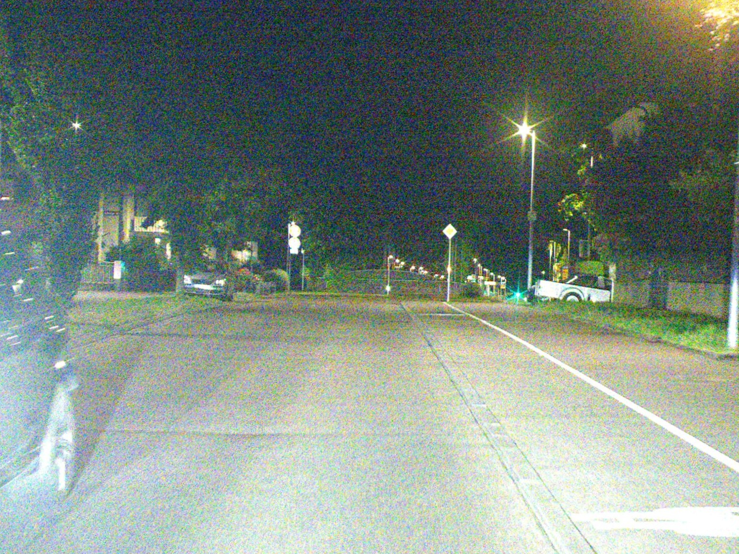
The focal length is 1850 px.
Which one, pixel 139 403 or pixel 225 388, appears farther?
pixel 225 388

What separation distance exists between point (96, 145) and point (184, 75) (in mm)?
21684

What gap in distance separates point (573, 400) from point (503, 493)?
7.12m

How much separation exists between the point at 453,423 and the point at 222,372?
7.34 m

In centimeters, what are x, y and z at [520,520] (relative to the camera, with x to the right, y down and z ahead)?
(88, 140, 1064)

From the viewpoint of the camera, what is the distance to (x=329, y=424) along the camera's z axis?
16300 millimetres

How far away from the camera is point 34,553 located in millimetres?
9432

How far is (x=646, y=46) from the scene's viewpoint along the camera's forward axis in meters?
70.2

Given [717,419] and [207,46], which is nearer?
[717,419]

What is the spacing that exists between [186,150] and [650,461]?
139 ft

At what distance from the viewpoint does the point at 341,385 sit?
21.3 meters

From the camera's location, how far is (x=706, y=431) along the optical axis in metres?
15.6

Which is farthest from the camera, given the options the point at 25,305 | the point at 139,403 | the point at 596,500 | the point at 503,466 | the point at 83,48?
the point at 83,48

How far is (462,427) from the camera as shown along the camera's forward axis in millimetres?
16344

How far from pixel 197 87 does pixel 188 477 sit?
41.9 metres

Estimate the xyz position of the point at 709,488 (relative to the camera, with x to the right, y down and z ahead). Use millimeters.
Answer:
(2174, 1346, 11765)

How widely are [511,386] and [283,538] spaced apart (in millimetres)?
11037

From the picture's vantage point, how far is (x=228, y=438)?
15151mm

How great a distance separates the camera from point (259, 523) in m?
10.5

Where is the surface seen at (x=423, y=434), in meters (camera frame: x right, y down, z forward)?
(0.46, 1.32, 15.68)

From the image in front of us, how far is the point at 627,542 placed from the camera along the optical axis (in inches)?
379

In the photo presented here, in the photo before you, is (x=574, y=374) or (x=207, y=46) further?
(x=207, y=46)

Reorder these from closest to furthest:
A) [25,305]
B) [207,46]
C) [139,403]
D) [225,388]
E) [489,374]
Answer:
[25,305]
[139,403]
[225,388]
[489,374]
[207,46]
